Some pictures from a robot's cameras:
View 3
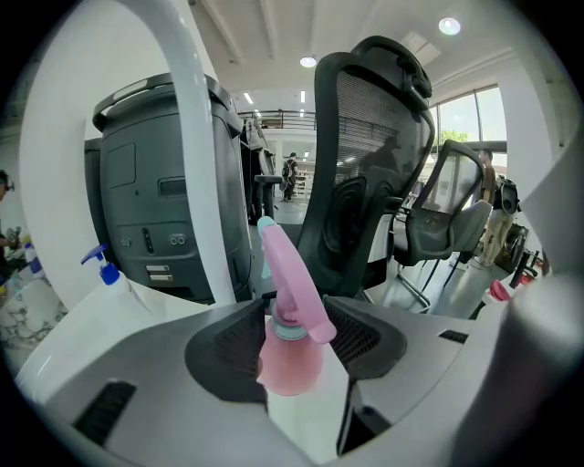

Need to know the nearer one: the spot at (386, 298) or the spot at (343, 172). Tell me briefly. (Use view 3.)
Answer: Going with the spot at (343, 172).
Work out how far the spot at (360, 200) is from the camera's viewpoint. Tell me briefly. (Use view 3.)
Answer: It's about 40.1 cm away.
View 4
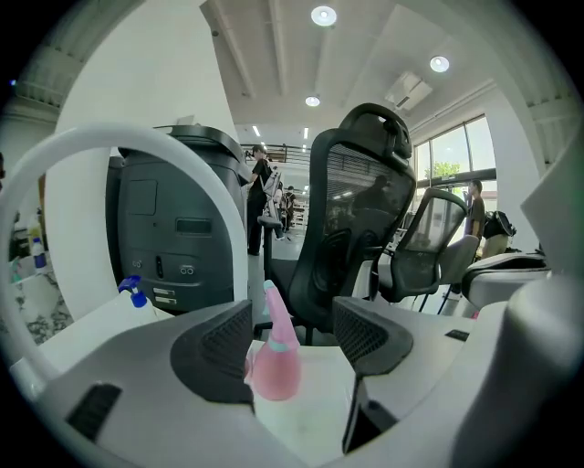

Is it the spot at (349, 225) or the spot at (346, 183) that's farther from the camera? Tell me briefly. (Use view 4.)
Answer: the spot at (349, 225)
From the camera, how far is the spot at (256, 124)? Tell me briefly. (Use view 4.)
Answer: 454.6 cm.
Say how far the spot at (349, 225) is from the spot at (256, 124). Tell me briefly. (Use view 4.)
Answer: Straight line: 617.9 cm.
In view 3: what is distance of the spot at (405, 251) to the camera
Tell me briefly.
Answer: It's 54.9 cm away.
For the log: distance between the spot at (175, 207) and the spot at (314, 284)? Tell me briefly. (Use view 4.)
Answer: About 54.9 cm.
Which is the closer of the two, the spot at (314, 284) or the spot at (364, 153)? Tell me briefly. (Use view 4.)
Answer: The spot at (364, 153), by the look of it.
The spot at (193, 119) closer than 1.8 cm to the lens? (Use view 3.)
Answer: No.
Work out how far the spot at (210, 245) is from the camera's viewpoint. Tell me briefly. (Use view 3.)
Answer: Maybe 7.1 cm.
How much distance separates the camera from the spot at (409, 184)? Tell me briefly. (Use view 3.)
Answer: That's 42.8 cm.
